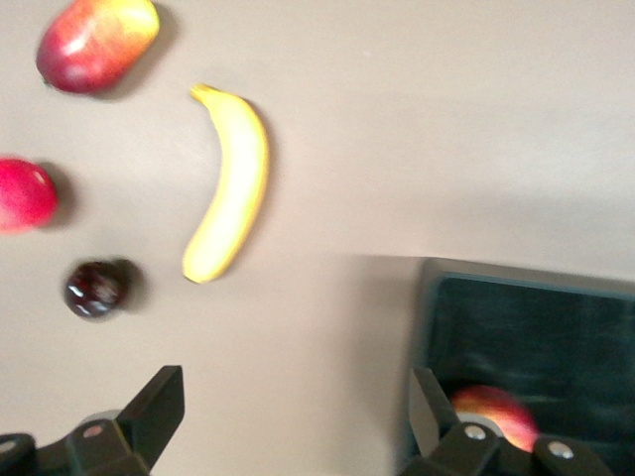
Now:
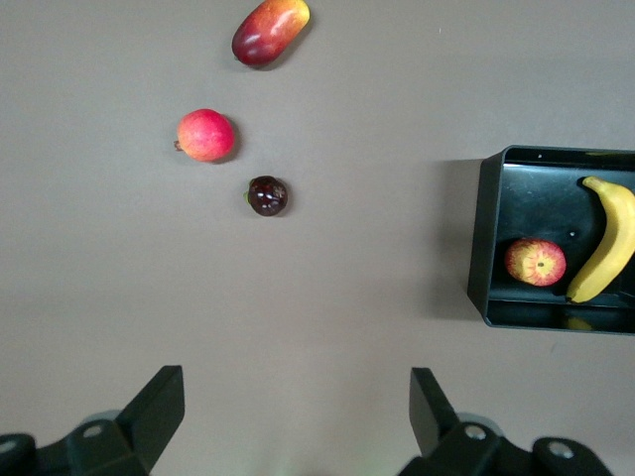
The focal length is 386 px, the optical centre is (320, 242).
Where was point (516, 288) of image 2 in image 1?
hidden
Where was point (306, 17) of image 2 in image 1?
[150, 25]
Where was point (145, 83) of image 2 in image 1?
out of view
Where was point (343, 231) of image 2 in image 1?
[218, 339]
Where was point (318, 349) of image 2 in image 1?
out of view
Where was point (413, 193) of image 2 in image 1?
[318, 296]
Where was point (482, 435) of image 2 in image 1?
on the gripper
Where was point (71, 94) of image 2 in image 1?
out of view
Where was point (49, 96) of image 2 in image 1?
out of view
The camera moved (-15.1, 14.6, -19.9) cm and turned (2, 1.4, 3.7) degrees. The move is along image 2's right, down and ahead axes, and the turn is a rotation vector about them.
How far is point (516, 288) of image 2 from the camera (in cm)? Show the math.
In image 1: hidden, so can't triangulate
Estimated depth: about 61.1 cm
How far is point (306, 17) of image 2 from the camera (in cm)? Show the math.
In image 1: (150, 25)
Lens distortion: small
Without the rotation = (150, 25) rotated by (-2, -1.4, -3.7) degrees = (129, 52)
Shift in x = 129 - 306 = -177 px
Pixels from centre = 129 - 320 = -191 px
Depth = (focal length * move right - pixels from centre * move ahead) / shift = (386 * (-15.1) - (-191) * (-19.9)) / (-177) = (-5828.6 - 3800.9) / (-177) = -9629.5 / (-177) = 54.4 cm
